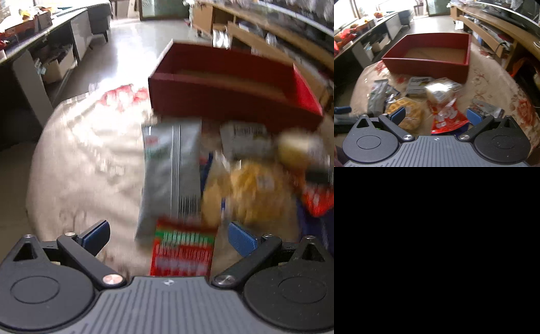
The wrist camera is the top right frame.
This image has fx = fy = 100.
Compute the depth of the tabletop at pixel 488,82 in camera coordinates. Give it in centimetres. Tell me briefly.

24.5cm or so.

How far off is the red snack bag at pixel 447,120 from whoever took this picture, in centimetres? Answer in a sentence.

The camera is 18.6cm from the red snack bag at pixel 447,120.

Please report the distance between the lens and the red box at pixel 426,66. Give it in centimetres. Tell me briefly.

Roughly 24.2cm.

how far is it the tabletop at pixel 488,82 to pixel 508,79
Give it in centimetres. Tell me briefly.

About 7.8cm.

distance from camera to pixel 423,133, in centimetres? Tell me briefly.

Around 19.1cm.

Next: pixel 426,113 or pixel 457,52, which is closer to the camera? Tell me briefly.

Pixel 426,113, it seems.

